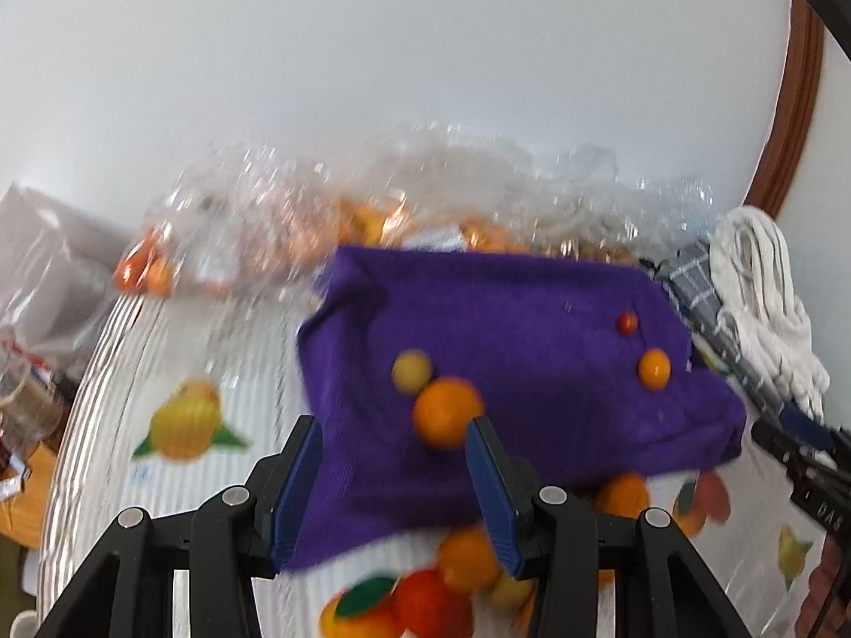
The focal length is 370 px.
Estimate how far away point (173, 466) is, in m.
0.194
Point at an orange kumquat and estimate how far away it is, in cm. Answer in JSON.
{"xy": [654, 368], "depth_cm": 25.1}
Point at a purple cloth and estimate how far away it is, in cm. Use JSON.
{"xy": [519, 347], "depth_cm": 28.6}
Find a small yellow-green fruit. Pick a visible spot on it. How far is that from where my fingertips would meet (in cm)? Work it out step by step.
Where the fingertips would meet: pixel (393, 426), depth ≈ 13.1 cm
Small yellow-green fruit: pixel (412, 370), depth ≈ 23.6 cm
Ahead = object depth − fingertip depth = 23.6 − 13.1 = 10.5 cm
Right of the fingertips ≈ 1.2 cm
Down from the fingertips ≈ -0.9 cm
Total distance = √(ahead² + right² + down²) = √(10.5² + 1.2² + (-0.9)²) = 10.6 cm
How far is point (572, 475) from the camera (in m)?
0.178
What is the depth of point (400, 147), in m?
0.319
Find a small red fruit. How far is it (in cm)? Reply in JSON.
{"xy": [628, 323], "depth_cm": 29.8}
